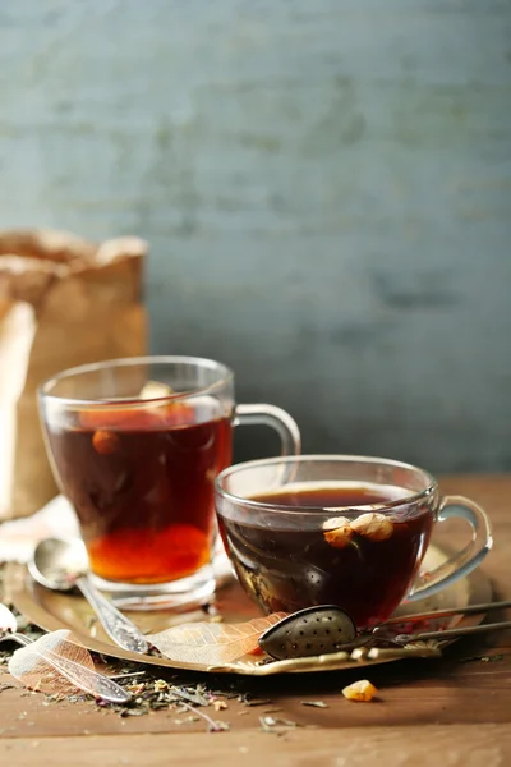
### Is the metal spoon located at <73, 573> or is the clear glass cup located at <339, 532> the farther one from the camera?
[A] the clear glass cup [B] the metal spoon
B

